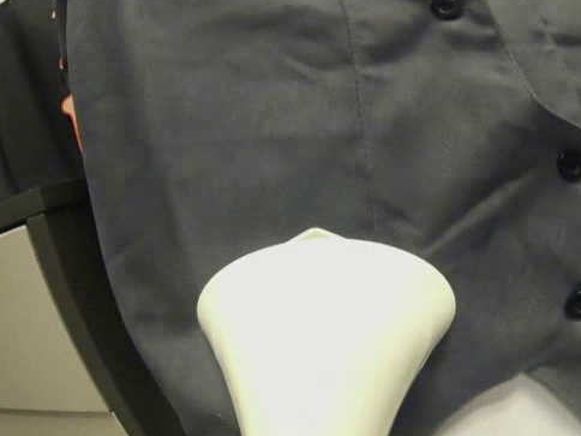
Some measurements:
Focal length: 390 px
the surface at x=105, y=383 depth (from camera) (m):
0.207
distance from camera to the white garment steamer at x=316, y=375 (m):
0.114
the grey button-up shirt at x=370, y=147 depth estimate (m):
0.170
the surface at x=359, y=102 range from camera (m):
0.170
